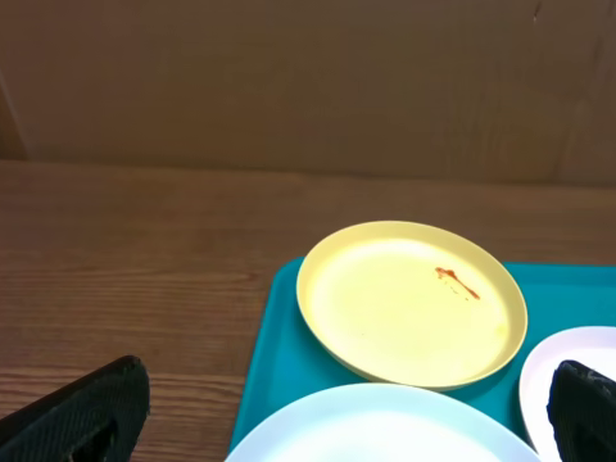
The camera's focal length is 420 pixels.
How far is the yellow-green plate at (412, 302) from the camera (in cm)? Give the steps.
Physical span ≈ 18.5 cm
Edge pixels: (298, 286), (526, 322)
Span in pixels = √((526 − 298)² + (322 − 286)²) = 231 px
Depth = focal length × physical span / span in pixels = 420 × 18.5 / 231 = 33.6 cm
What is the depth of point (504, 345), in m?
0.32
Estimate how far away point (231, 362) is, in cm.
30.8
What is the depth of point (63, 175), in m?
0.57
